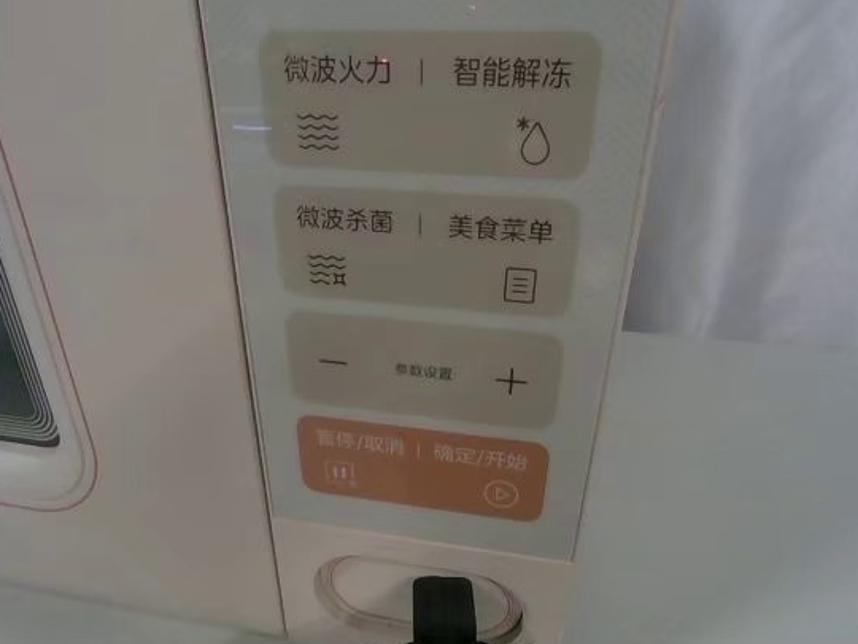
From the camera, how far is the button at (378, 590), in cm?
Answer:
17.3
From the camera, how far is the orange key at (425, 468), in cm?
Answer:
14.8
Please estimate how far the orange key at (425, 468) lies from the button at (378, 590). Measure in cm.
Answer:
4.7
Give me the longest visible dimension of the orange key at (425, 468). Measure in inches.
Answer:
2.3
